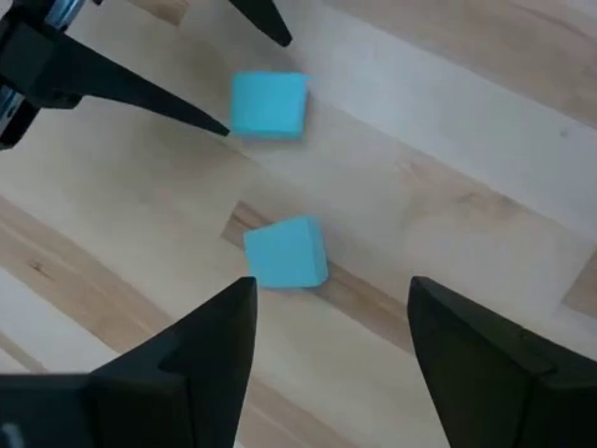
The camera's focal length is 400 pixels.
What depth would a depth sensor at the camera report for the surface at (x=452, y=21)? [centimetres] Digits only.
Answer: 19.4
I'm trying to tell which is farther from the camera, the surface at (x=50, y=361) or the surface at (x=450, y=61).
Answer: surface at (x=50, y=361)
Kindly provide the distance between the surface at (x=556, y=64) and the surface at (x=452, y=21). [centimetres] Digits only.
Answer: 5.1
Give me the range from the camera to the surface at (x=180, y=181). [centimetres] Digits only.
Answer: 22.4
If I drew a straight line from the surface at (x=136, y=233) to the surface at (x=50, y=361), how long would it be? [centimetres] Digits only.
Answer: 9.9
